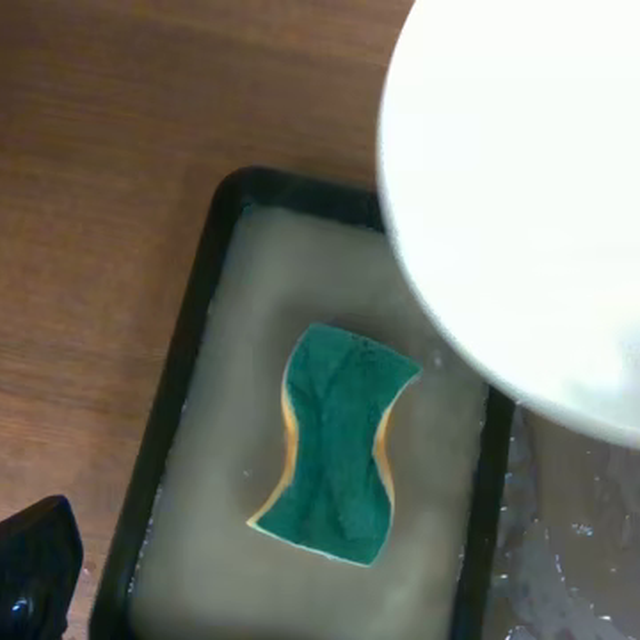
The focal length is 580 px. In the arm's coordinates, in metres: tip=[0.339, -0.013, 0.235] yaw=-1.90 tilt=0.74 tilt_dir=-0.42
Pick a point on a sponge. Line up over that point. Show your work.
Sponge: at (324, 512)
Where the gripper would land: (332, 497)
Error right in the picture: about -0.004 m
Error up in the picture: about -0.008 m
Picture right, in the arm's axes = (cos(yaw), sin(yaw)) = (cos(-1.90), sin(-1.90)) = (-0.323, -0.946)
Picture up, in the arm's axes = (-sin(yaw), cos(yaw)) = (0.946, -0.323)
Move = error right * picture right + error up * picture up = -0.004 * (-0.323, -0.946) + (-0.008) * (0.946, -0.323) = (-0.006, 0.006) m
Target = tip + move = (0.339, -0.013) + (-0.006, 0.006) = (0.333, -0.007) m
Distance to move = sqrt((-0.006)^2 + 0.006^2) = 0.008 m
Lined up before moving (within 0.02 m)? 0.008 < 0.02, so yes
